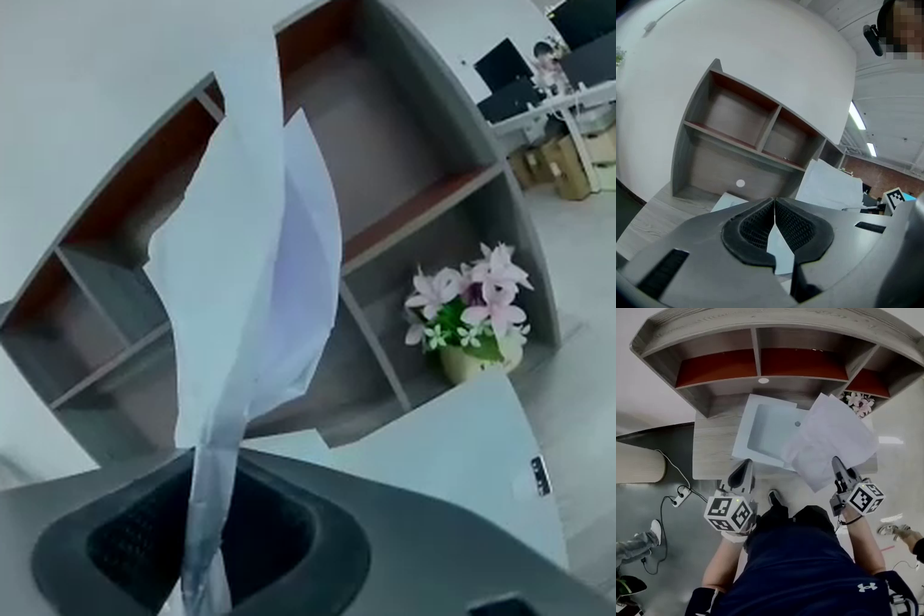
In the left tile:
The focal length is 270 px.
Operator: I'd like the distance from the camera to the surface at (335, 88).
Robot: 37.6 centimetres
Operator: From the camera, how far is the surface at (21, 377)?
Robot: 51.2 centimetres
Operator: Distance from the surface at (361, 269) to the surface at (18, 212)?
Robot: 73.2 centimetres
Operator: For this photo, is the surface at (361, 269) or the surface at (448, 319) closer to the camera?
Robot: the surface at (448, 319)
